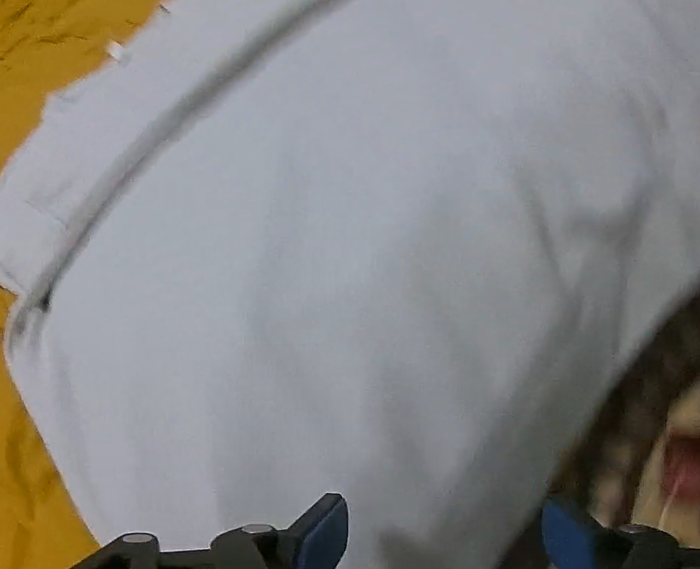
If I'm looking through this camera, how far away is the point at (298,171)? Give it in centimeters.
24.2 centimeters
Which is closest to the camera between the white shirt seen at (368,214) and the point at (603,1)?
the white shirt seen at (368,214)
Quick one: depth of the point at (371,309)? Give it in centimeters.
19.2 centimeters
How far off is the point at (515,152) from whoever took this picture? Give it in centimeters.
21.7 centimeters
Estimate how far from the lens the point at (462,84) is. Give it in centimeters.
25.3 centimeters
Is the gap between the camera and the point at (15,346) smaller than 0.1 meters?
no
